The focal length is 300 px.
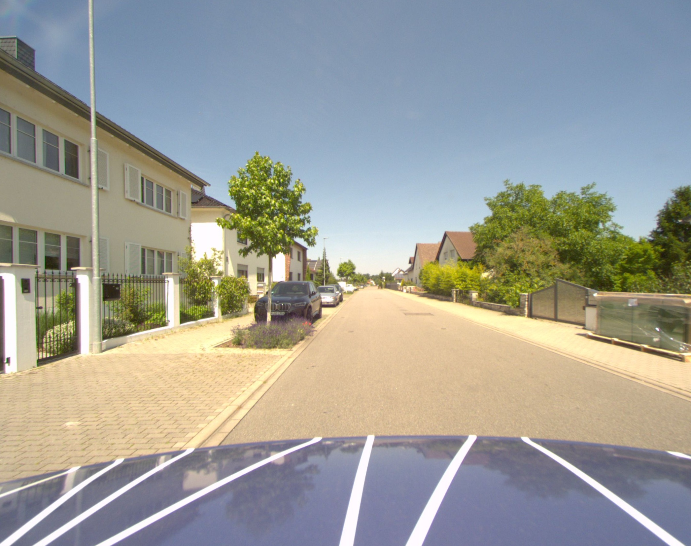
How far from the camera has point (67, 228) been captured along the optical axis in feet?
32.2

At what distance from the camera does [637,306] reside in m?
5.99

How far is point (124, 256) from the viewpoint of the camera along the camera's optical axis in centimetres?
1181

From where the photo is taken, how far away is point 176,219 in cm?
1505

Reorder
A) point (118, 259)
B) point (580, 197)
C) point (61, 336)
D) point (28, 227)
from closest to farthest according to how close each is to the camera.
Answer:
point (61, 336)
point (28, 227)
point (118, 259)
point (580, 197)

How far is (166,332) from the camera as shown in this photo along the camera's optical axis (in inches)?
375

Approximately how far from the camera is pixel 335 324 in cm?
1262

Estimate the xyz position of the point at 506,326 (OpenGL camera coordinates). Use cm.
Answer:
(595, -198, -1050)

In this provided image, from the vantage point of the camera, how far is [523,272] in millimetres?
14987

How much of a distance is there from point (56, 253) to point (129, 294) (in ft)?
6.96

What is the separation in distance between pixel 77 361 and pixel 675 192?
45.2 metres

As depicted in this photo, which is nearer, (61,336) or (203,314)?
(61,336)

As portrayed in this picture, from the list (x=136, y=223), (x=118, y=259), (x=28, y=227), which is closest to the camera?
(x=28, y=227)

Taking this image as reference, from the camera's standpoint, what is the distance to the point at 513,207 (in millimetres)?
26055

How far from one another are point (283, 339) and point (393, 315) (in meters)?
8.69

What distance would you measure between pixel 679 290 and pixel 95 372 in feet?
41.3

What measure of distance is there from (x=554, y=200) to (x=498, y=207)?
169 inches

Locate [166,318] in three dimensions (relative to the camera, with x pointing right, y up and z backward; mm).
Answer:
(-5434, -1430, -9747)

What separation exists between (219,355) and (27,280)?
11.5ft

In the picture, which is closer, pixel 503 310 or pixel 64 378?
pixel 64 378

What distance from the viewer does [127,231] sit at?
12068 mm

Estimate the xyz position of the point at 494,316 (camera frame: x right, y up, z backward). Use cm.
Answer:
(687, -201, -1313)

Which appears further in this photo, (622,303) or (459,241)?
(459,241)
